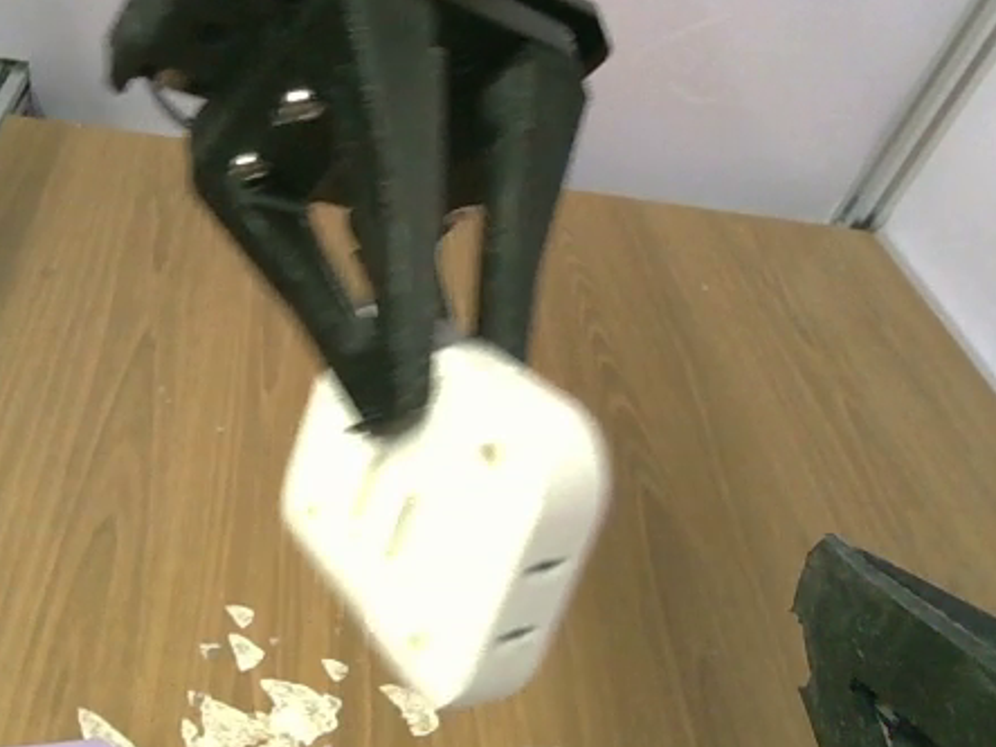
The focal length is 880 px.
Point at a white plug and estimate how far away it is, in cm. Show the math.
Location: (453, 529)
Endpoints: (376, 642), (503, 354)
Size in the image = sqrt((503 - 376)**2 + (642 - 354)**2) = 315 px
Actual size ~ 5.5 cm
Distance from the camera = focal length * actual size / size in the image = 880 * 5.5 / 315 = 15.4 cm
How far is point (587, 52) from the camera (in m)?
0.210
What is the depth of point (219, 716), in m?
0.346
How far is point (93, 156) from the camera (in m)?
0.614
